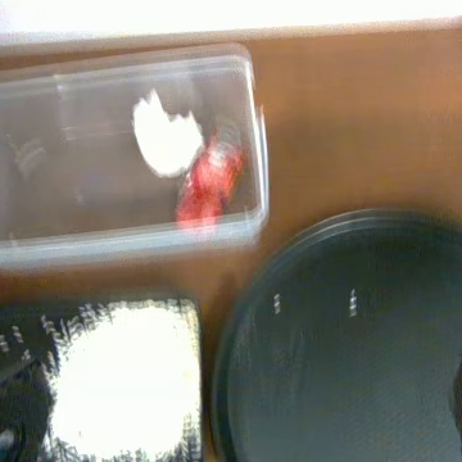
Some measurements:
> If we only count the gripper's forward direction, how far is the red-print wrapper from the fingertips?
0.381m
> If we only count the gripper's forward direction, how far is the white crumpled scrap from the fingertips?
0.405m
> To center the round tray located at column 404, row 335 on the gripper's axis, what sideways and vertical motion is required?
Right 0.154m / down 0.208m
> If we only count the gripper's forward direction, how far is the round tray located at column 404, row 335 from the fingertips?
0.262m
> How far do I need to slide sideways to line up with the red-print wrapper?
Left 0.052m
